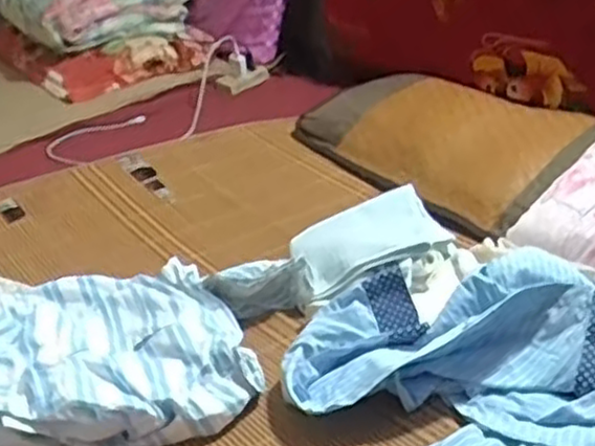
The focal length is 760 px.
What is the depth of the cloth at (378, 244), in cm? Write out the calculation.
Edge pixels: (310, 300), (452, 234)
Physical size ≈ 20.6 cm
Apparent size = sqrt((452 - 310)^2 + (300 - 234)^2) = 157 px
Distance = focal length * physical size / apparent size = 760 * 20.6 / 157 = 99.7 cm
